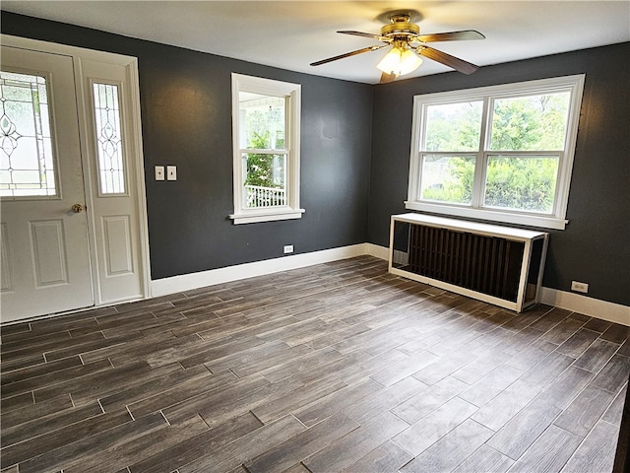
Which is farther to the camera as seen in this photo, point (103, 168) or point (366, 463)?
point (103, 168)

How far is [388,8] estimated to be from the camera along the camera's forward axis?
266 centimetres

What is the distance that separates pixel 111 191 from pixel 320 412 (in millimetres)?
2721

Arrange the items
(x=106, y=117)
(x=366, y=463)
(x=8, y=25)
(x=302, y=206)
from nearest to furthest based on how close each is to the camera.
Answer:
(x=366, y=463) → (x=8, y=25) → (x=106, y=117) → (x=302, y=206)

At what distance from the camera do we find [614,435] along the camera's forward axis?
6.73 ft

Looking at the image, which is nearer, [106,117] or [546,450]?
[546,450]

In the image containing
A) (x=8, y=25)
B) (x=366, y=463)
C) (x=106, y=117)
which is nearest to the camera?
(x=366, y=463)

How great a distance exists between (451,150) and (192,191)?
10.1ft

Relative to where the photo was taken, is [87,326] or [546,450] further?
[87,326]

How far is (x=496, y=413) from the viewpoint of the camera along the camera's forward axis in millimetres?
2211

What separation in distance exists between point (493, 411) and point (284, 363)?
1349mm

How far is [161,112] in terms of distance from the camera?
369 centimetres

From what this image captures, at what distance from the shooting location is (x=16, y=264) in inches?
124

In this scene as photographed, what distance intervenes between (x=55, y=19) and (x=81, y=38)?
0.70ft

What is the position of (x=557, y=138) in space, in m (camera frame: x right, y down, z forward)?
(2.39, -0.96, 3.76)

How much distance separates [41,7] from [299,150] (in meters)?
2.77

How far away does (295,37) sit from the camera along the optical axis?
332cm

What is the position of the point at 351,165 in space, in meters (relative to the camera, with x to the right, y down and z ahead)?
(0.52, -1.01, 5.41)

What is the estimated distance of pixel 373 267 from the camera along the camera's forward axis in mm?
5168

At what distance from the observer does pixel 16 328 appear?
10.2ft

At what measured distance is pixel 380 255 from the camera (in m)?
5.67

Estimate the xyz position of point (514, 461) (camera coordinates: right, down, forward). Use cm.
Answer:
(97, 109, 186)

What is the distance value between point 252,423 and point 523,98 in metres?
3.98
